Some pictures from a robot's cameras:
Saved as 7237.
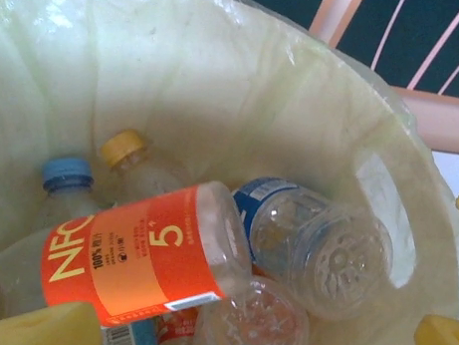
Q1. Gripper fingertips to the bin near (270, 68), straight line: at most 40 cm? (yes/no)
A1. Yes.

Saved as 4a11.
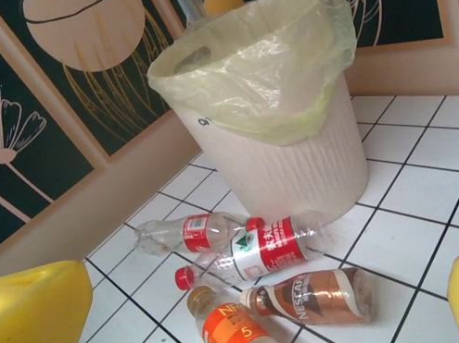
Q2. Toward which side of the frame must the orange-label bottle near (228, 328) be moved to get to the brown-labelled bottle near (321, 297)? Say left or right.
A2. Right.

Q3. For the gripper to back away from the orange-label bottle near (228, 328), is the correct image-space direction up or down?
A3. Up.

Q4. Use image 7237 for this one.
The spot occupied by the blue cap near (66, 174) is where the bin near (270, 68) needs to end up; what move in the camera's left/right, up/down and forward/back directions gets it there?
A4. 14.3 cm to the left, 7.0 cm down and 1.0 cm forward.

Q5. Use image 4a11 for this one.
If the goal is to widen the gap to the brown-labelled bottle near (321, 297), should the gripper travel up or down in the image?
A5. Up.

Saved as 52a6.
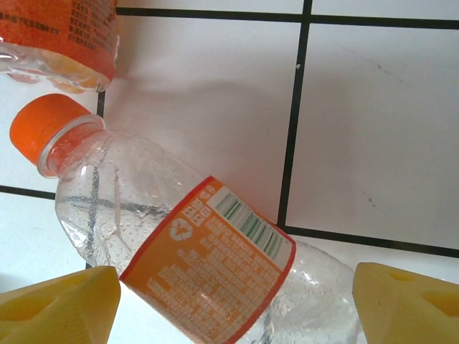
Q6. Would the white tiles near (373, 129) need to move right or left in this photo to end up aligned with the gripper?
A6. Left.

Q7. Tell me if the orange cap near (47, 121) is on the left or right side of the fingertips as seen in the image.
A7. Left.

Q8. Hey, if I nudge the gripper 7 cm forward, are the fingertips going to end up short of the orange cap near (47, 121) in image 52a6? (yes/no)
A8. No.

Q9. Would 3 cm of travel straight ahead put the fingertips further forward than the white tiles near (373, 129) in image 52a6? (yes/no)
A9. No.

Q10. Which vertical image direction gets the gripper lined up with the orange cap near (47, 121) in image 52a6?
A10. Up.

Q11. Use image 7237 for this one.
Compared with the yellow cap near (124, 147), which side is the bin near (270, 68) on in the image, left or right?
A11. Right.

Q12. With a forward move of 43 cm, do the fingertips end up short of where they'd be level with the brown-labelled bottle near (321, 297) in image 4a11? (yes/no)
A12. No.

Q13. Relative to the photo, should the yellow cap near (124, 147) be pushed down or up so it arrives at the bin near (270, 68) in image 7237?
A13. Up.

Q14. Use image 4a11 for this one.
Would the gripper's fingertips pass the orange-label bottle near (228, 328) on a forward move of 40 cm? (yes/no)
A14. Yes.

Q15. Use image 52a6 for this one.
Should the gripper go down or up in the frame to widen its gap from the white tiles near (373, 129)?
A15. Down.

